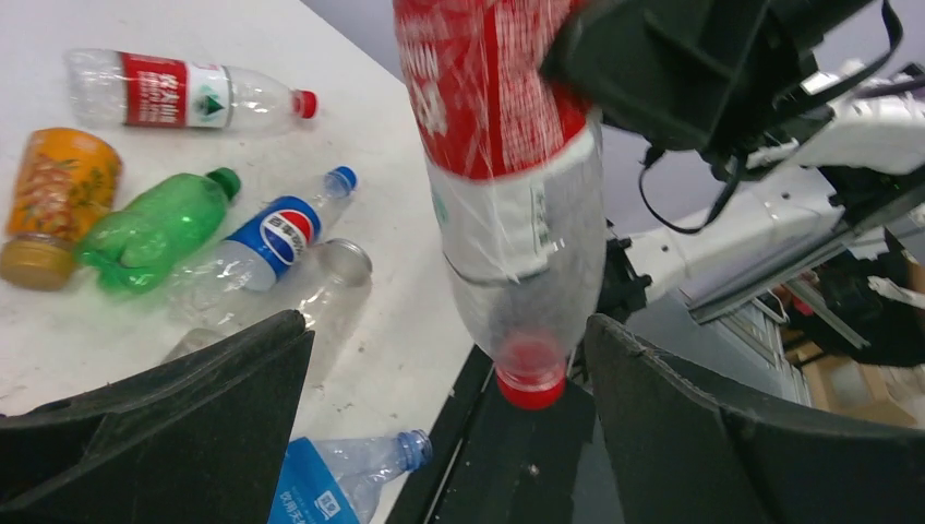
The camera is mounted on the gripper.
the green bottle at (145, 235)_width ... 56 millimetres
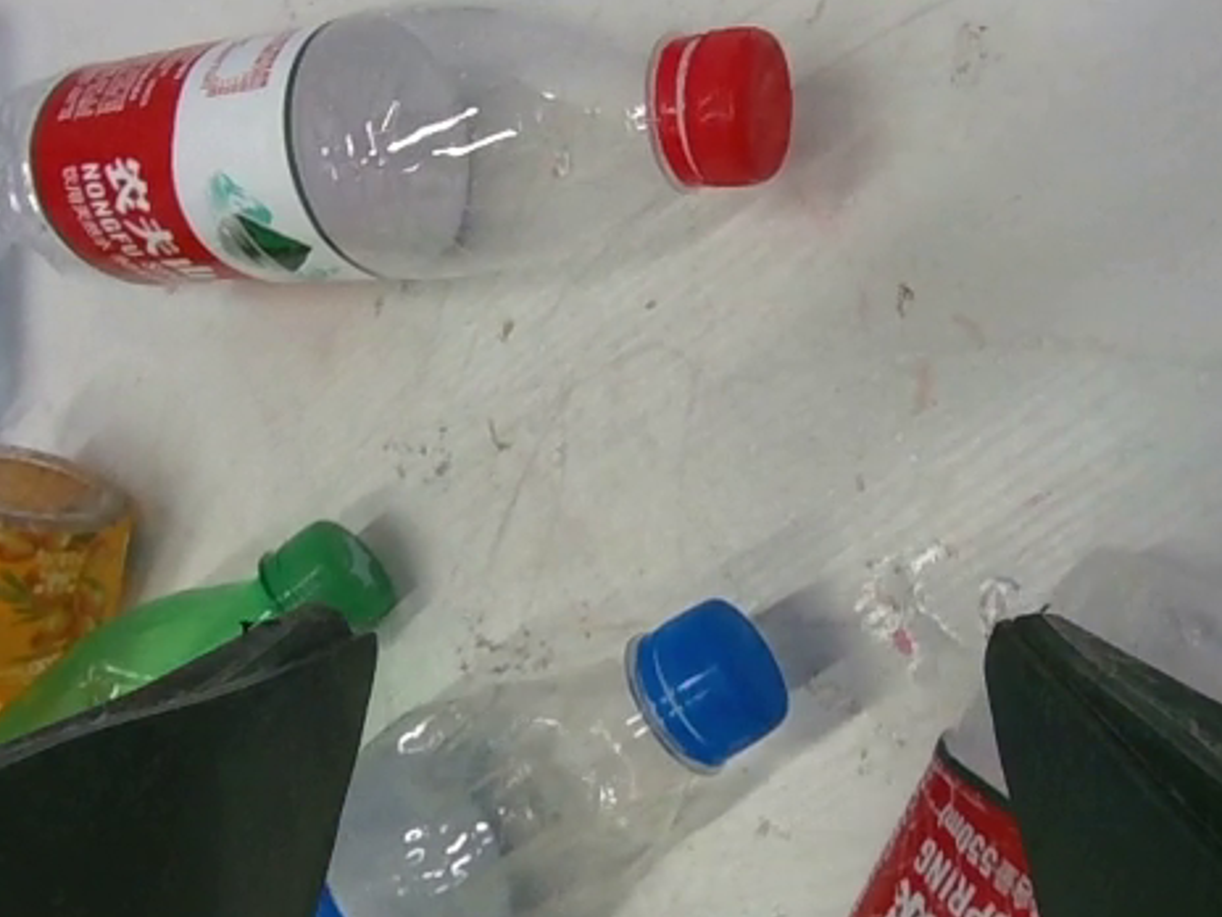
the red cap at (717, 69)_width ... 29 millimetres
